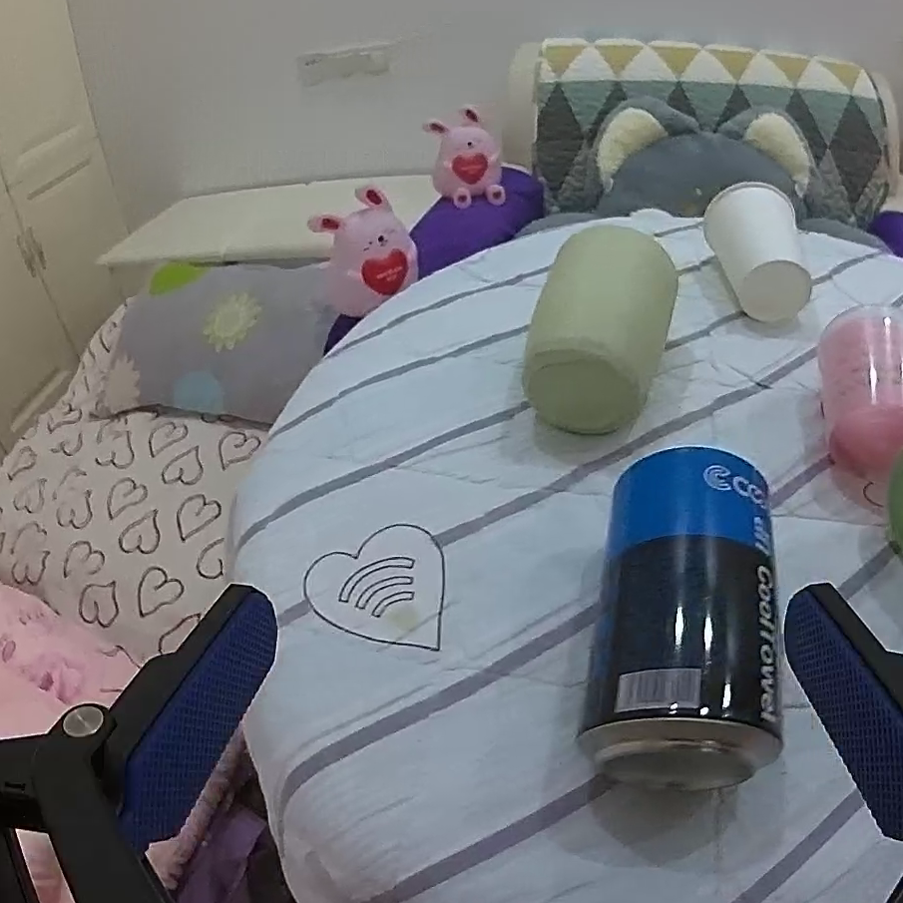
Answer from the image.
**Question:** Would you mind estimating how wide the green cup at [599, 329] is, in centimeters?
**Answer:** About 7.1 centimeters, judging by the image.

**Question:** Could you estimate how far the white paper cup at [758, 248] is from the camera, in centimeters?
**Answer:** About 37.2 centimeters.

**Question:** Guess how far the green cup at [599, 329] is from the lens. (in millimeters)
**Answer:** It's 294 millimeters away.

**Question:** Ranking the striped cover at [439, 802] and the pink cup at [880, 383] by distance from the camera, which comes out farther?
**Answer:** I think the pink cup.

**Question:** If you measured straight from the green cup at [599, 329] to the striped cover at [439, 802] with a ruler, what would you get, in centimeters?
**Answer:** Roughly 21.9 centimeters in a straight line.

